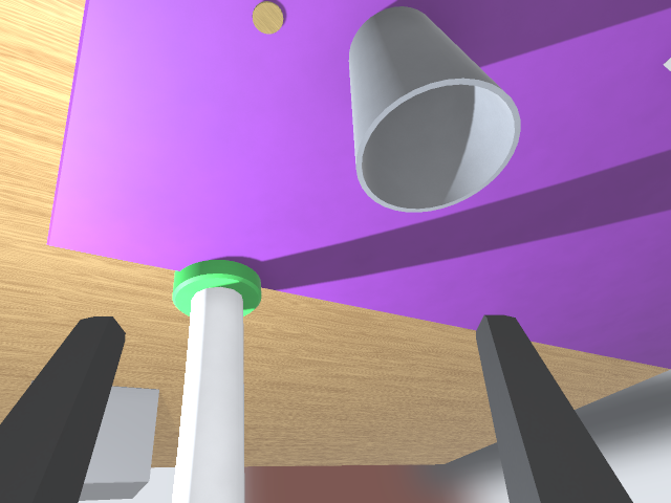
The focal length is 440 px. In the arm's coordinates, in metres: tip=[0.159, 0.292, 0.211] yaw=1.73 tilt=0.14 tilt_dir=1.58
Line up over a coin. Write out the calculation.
Coin: at (267, 17)
Where the gripper would land: (267, 6)
Gap right in the picture ≈ -0.001 m
Gap up in the picture ≈ -0.005 m
Picture right, in the arm's axes = (cos(yaw), sin(yaw)) = (cos(1.73), sin(1.73)) = (-0.159, 0.987)
Picture up, in the arm's axes = (-sin(yaw), cos(yaw)) = (-0.987, -0.159)
Move = gap right × picture right + gap up × picture up = -0.001 × (-0.159, 0.987) + (-0.005) × (-0.987, -0.159) = (0.005, 0.000) m
Target = tip + move = (0.159, 0.292) + (0.005, 0.000) = (0.164, 0.292) m
Distance to move = √(0.005² + 0.000²) = 0.005 m
Lined up before the move (within 0.02 m)? 0.005 < 0.02, so yes
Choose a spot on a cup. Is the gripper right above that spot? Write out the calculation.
Cup: at (431, 126)
Where the gripper would land: (267, 6)
Gap right in the picture ≈ 0.098 m
Gap up in the picture ≈ -0.061 m
Picture right, in the arm's axes = (cos(yaw), sin(yaw)) = (cos(1.73), sin(1.73)) = (-0.159, 0.987)
Picture up, in the arm's axes = (-sin(yaw), cos(yaw)) = (-0.987, -0.159)
Move = gap right × picture right + gap up × picture up = 0.098 × (-0.159, 0.987) + (-0.061) × (-0.987, -0.159) = (0.045, 0.106) m
Target = tip + move = (0.159, 0.292) + (0.045, 0.106) = (0.204, 0.398) m
Distance to move = √(0.045² + 0.106²) = 0.115 m
Lined up (within 0.02 m)? 0.115 ≥ 0.02, so no
